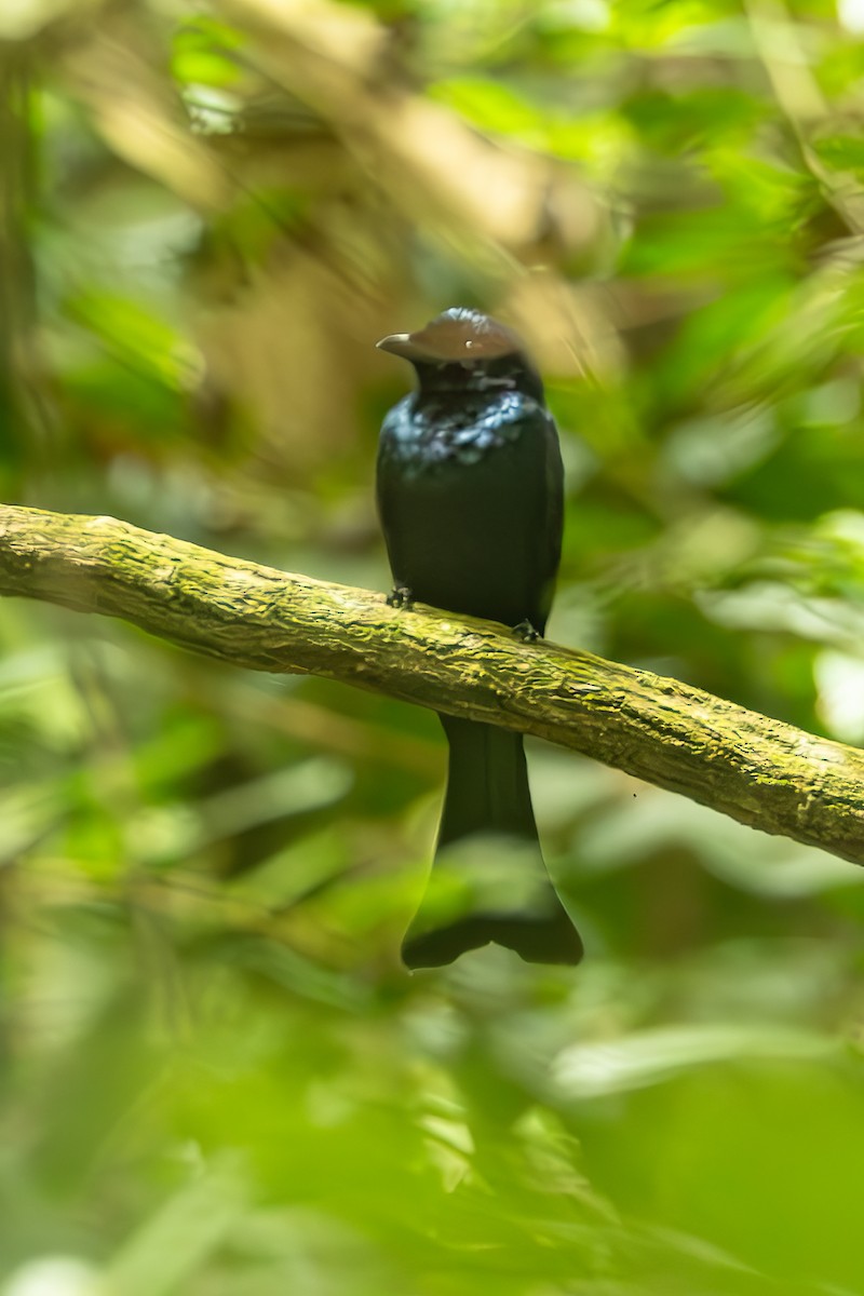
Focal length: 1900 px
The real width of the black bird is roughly 2.0 inches.
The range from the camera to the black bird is 24.8 inches.
